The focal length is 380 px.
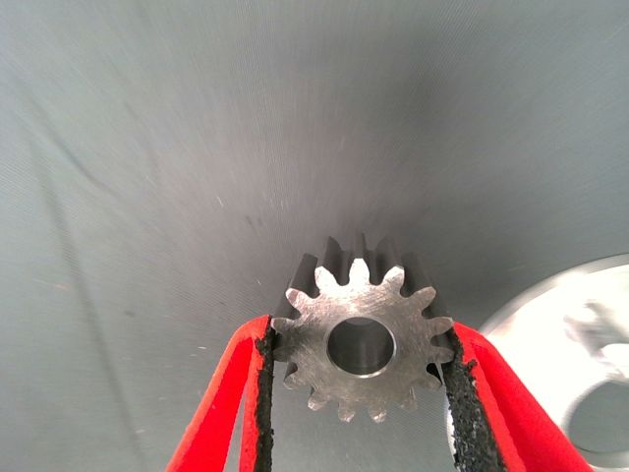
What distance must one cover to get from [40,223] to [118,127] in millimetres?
51

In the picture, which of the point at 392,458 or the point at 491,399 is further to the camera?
the point at 392,458

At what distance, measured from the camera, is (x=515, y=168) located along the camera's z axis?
4.80 inches

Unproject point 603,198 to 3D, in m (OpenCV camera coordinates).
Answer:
(0.092, -0.014, 0.123)

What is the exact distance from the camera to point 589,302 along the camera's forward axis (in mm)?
129

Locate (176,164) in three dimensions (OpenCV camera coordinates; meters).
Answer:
(-0.049, -0.026, 0.130)

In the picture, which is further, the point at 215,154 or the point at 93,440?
the point at 93,440

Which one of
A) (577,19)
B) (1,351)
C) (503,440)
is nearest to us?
(503,440)

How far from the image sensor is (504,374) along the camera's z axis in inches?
2.94

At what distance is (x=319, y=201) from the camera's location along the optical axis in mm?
130

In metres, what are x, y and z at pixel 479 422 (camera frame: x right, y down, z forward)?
(0.030, 0.034, 0.071)

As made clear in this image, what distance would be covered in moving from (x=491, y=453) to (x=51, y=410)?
0.192 metres

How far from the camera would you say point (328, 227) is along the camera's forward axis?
0.437 ft

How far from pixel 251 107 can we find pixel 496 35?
2.99 inches

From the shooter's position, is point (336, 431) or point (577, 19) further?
point (336, 431)

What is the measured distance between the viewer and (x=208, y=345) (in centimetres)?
15.4

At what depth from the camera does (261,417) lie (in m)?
0.072

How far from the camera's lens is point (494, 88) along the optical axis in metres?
0.114

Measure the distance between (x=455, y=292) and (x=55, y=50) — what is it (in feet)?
0.512

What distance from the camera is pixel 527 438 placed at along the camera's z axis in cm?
6.4

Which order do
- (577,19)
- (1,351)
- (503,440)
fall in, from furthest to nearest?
1. (1,351)
2. (577,19)
3. (503,440)

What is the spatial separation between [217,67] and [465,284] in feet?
0.363

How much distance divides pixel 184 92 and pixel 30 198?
7.2cm
